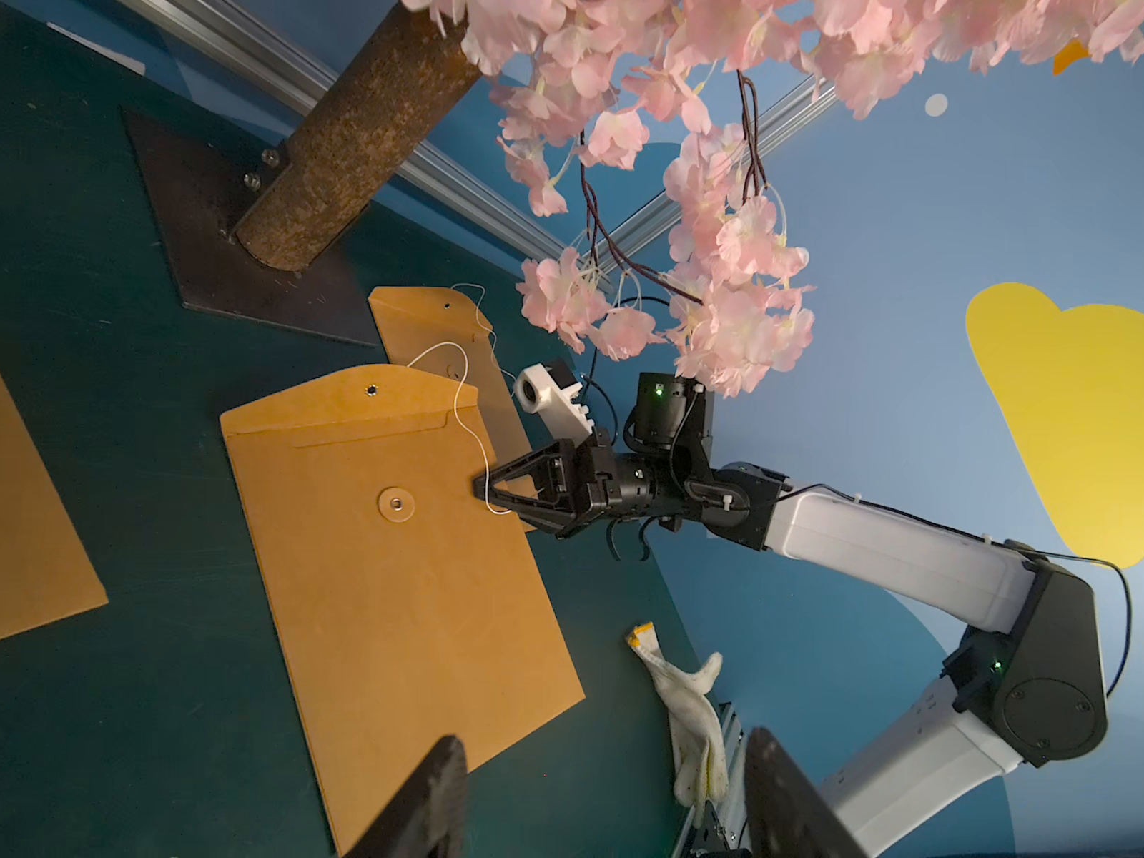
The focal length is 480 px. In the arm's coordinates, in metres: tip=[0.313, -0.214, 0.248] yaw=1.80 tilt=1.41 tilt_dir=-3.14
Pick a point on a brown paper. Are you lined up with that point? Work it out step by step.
Brown paper: pixel (417, 627)
Going straight down, the gripper lands: below the picture
Gap right in the picture ≈ 0.093 m
Gap up in the picture ≈ 0.144 m
Picture right, in the arm's axes = (cos(yaw), sin(yaw)) = (cos(1.80), sin(1.80)) = (-0.227, 0.974)
Picture up, in the arm's axes = (-sin(yaw), cos(yaw)) = (-0.974, -0.227)
Move = gap right × picture right + gap up × picture up = 0.093 × (-0.227, 0.974) + 0.144 × (-0.974, -0.227) = (-0.161, 0.058) m
Goal = tip + move = (0.313, -0.214) + (-0.161, 0.058) = (0.152, -0.156) m
Length of the move = √((-0.161)² + 0.058²) = 0.171 m
Lined up (within 0.02 m)? 0.171 ≥ 0.02, so no
